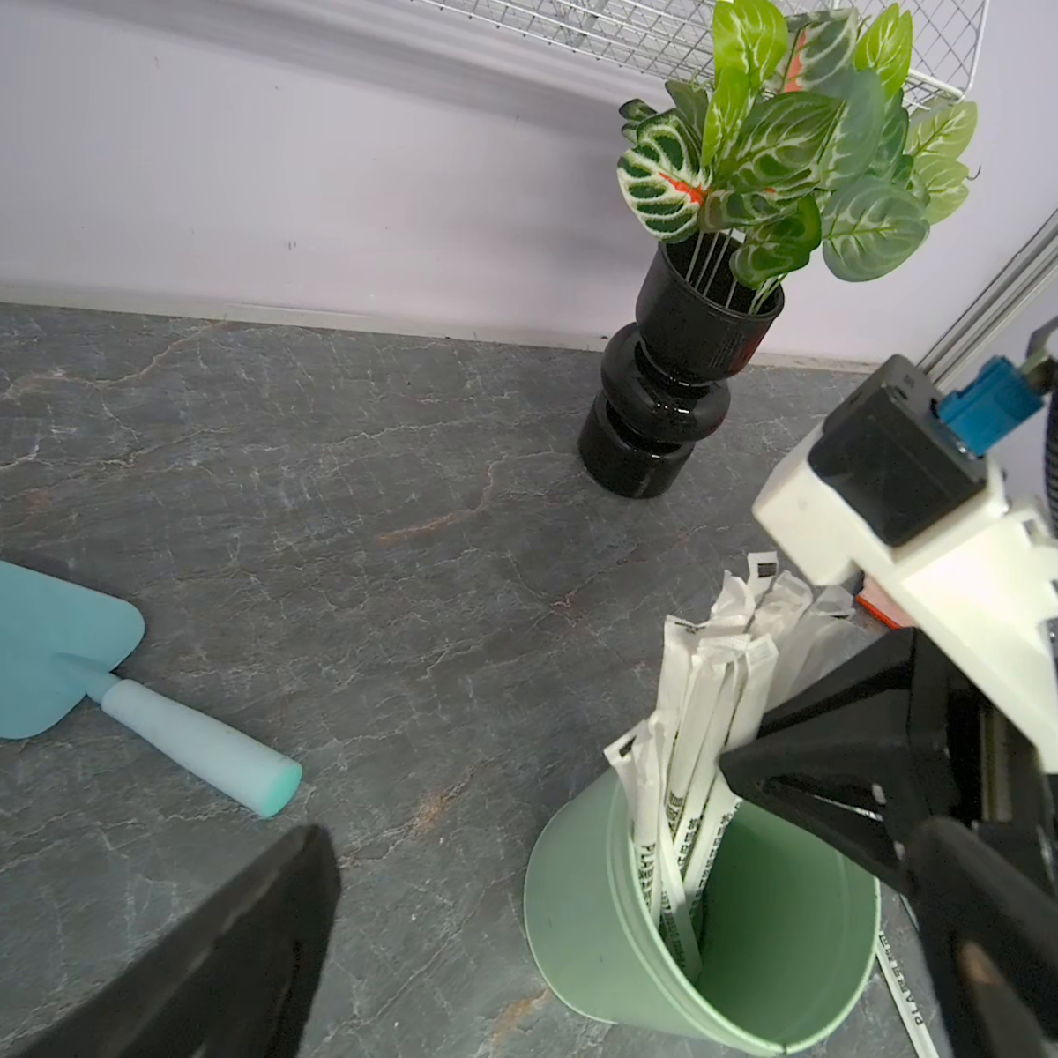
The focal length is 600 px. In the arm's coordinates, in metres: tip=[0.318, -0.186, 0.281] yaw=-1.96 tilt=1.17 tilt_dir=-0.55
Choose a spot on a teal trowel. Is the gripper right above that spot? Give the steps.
Teal trowel: at (32, 650)
Going straight down, the gripper lands at: (423, 974)
Offset right in the picture ≈ -0.216 m
Offset up in the picture ≈ 0.120 m
Picture right, in the arm's axes = (cos(yaw), sin(yaw)) = (cos(-1.96), sin(-1.96)) = (-0.379, -0.925)
Picture up, in the arm's axes = (-sin(yaw), cos(yaw)) = (0.925, -0.379)
Move = offset right * picture right + offset up * picture up = -0.216 * (-0.379, -0.925) + 0.120 * (0.925, -0.379) = (0.193, 0.154) m
Target = tip + move = (0.318, -0.186) + (0.193, 0.154) = (0.511, -0.032) m
Distance to move = sqrt(0.193^2 + 0.154^2) = 0.247 m
Lined up (within 0.02 m)? 0.247 >= 0.02, so no
